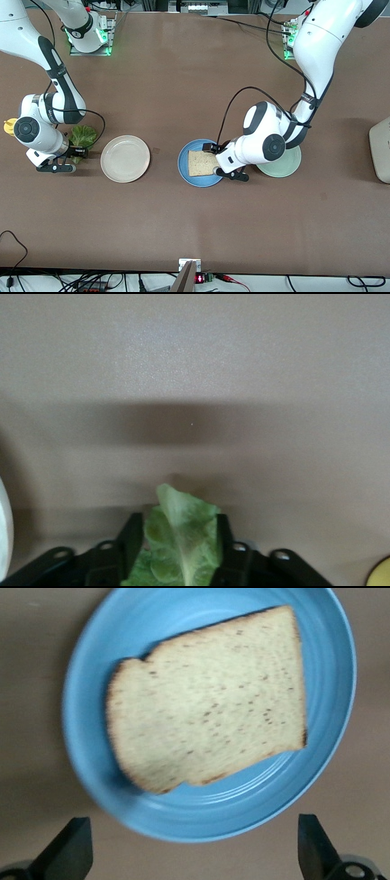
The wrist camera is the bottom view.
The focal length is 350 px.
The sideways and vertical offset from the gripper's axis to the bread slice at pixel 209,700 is 0.4 centimeters to the right and 5.1 centimeters up.
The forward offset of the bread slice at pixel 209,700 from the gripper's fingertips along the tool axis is 6.6 centimeters.
